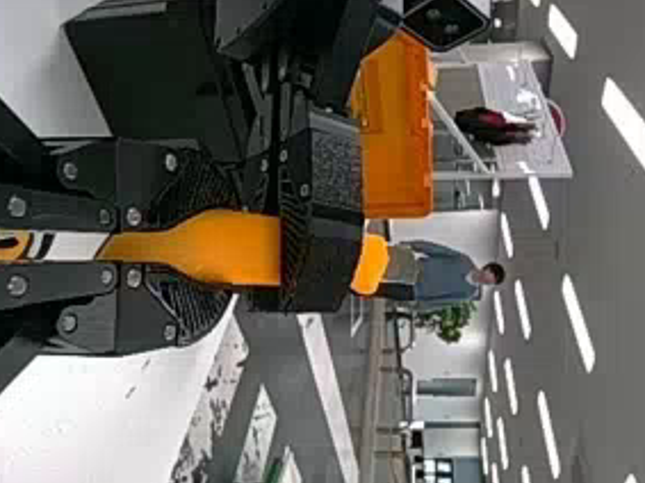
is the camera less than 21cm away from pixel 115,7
Nope
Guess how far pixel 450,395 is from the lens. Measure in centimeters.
About 1129.1cm
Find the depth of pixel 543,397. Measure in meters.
About 7.202m
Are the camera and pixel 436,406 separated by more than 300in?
Yep
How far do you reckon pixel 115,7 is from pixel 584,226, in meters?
About 5.664m
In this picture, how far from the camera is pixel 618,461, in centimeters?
About 427.5cm
